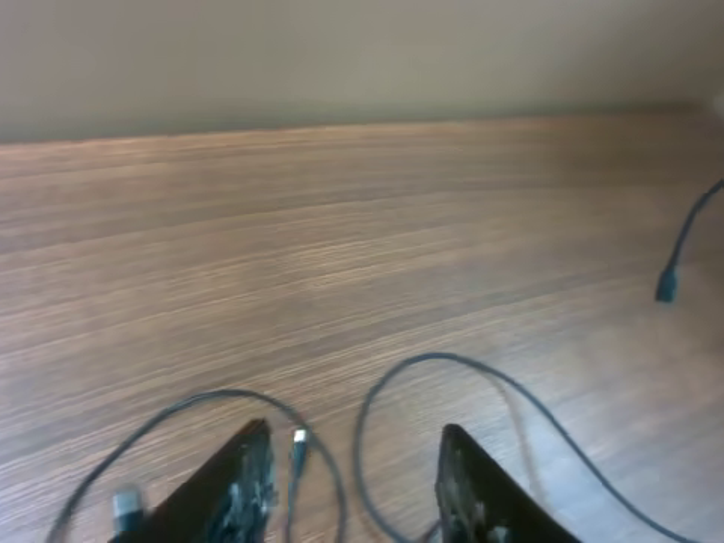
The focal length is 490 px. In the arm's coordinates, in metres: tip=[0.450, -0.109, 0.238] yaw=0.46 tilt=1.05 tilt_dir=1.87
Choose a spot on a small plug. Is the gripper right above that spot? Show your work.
Small plug: at (297, 442)
Spot straight below the gripper: (242, 536)
Gap right in the picture ≈ 0.029 m
Gap up in the picture ≈ 0.059 m
Picture right, in the arm's axes = (cos(yaw), sin(yaw)) = (cos(0.46), sin(0.46)) = (0.896, 0.444)
Picture up, in the arm's axes = (-sin(yaw), cos(yaw)) = (-0.444, 0.896)
Move = gap right × picture right + gap up × picture up = 0.029 × (0.896, 0.444) + 0.059 × (-0.444, 0.896) = (0.000, 0.066) m
Target = tip + move = (0.450, -0.109) + (0.000, 0.066) = (0.450, -0.043) m
Distance to move = √(0.000² + 0.066²) = 0.066 m
Lined up (within 0.02 m)? 0.066 ≥ 0.02, so no
